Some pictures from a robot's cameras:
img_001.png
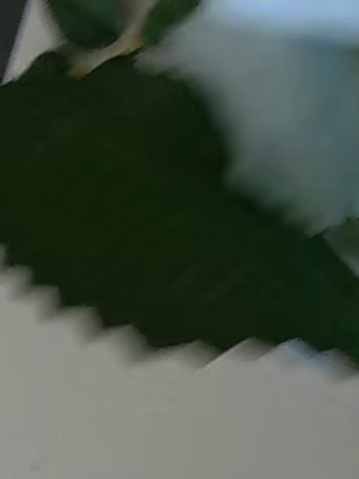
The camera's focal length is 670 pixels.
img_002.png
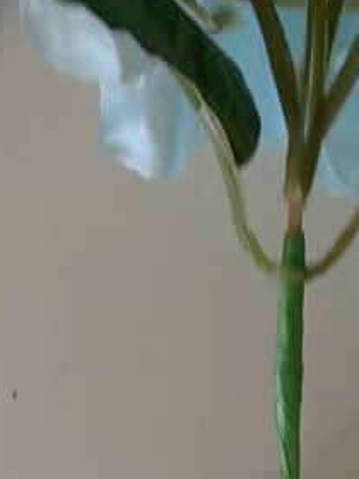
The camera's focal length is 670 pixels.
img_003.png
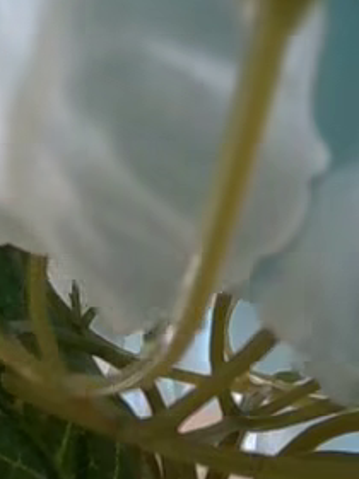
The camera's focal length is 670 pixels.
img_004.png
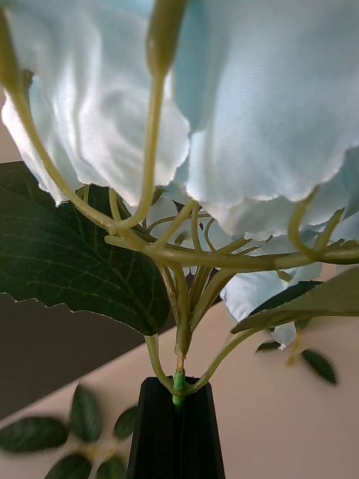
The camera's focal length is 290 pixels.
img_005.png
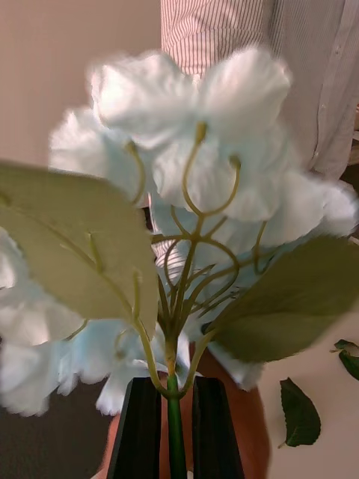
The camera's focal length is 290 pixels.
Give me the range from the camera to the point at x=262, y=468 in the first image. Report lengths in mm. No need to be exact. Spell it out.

two hundred ten millimetres

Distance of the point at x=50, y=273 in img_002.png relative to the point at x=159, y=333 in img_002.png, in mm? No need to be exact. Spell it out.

forty-five millimetres

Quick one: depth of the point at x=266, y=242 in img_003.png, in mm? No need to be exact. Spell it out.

sixty-two millimetres

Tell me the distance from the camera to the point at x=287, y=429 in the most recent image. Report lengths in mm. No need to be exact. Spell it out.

four hundred twelve millimetres

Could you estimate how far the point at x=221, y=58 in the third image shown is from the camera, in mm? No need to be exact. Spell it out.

fifty-seven millimetres

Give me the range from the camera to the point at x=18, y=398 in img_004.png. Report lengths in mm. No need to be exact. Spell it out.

three hundred nineteen millimetres

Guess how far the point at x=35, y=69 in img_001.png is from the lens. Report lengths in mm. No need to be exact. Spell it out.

two hundred eighty-two millimetres

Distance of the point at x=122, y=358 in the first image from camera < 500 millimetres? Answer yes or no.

yes

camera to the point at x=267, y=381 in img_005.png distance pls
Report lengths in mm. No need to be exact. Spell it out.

four hundred eighty-nine millimetres

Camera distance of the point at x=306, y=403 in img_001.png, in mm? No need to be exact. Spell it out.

two hundred four millimetres

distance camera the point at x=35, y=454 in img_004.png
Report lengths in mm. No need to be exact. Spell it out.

two hundred seventy millimetres

